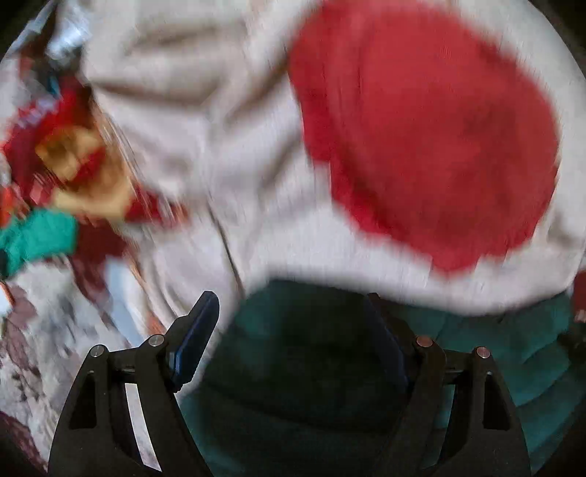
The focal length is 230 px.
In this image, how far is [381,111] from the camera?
0.535 ft

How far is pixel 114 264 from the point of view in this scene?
0.866ft

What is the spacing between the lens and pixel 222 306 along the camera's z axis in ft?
0.655

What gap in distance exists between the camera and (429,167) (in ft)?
0.574

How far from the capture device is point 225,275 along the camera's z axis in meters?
0.221

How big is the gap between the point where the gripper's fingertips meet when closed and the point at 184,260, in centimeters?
13.7

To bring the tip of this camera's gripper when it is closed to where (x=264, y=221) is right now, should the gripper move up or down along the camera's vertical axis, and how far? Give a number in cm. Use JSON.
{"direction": "up", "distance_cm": 5.8}

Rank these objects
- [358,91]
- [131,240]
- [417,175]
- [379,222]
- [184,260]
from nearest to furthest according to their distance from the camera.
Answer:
[358,91], [417,175], [184,260], [379,222], [131,240]

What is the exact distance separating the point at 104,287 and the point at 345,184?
1.241 ft

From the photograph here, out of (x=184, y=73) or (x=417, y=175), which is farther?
(x=184, y=73)

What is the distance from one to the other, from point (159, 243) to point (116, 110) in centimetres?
30.5

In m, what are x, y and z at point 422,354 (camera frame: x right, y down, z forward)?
(0.046, 0.040, 0.062)

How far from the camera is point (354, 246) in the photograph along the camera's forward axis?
25.7cm

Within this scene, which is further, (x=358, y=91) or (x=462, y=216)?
(x=462, y=216)

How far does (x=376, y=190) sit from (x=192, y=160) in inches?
8.45

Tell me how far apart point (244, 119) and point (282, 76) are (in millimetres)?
72

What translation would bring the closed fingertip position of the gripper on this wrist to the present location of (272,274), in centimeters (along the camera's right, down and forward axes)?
(-2.0, 0.3, 12.1)

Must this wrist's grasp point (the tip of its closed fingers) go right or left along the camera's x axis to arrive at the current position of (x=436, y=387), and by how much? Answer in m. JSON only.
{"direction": "right", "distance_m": 0.043}

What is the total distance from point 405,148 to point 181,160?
290mm

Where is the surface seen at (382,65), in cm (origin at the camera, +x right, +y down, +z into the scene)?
(8.2, -15.5, 14.3)

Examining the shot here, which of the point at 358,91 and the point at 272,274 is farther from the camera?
the point at 272,274

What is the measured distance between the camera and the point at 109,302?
20.7 cm

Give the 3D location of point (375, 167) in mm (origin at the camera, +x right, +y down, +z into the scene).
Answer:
(80, -68, 192)

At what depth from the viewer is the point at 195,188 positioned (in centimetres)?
26.1

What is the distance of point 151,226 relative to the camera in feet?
1.100

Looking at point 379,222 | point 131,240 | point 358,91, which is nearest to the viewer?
point 358,91

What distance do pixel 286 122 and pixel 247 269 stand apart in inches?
7.02
